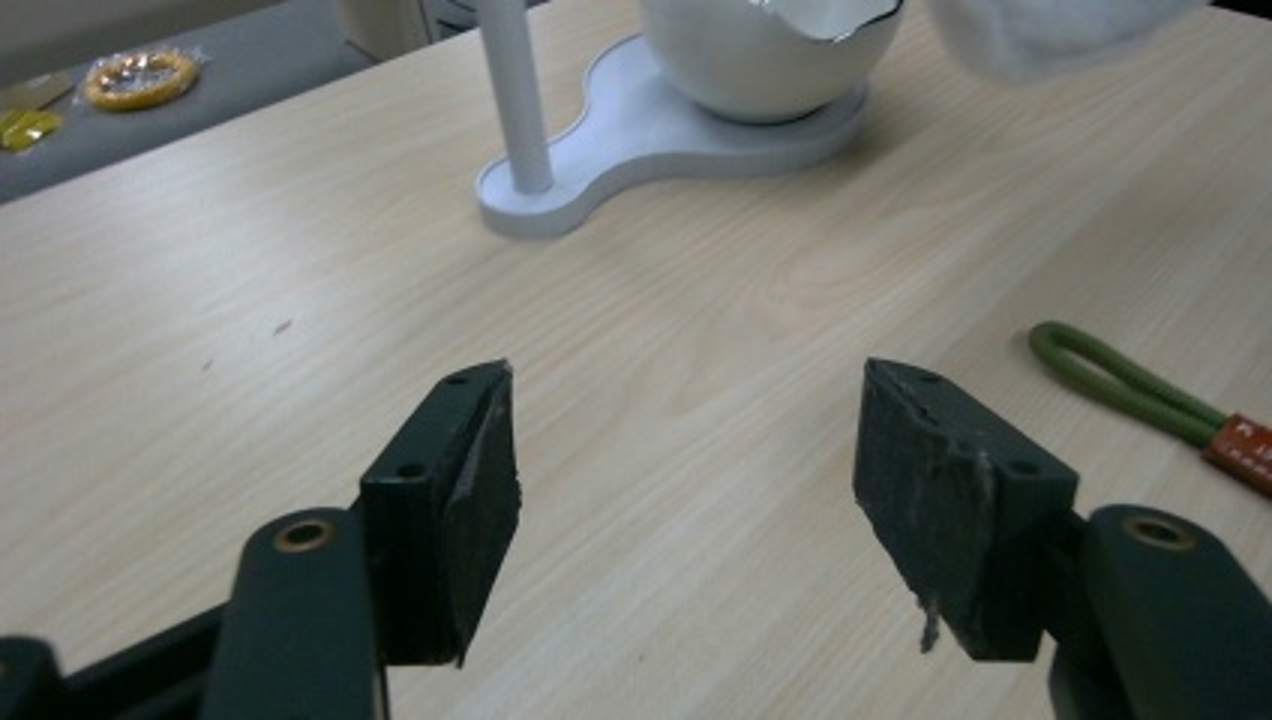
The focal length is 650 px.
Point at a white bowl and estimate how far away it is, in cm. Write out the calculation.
Location: (760, 55)
Edges: (658, 61), (877, 61)
Size in pixels = 877 - 658 = 219 px
Real size ≈ 10.9 cm
Depth = focal length × real size / size in pixels = 650 × 10.9 / 219 = 32.4 cm
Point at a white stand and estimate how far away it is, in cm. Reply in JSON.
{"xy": [643, 136], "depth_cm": 34.5}
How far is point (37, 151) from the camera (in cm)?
164.4
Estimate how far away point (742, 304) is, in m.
0.281
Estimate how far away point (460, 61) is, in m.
0.447
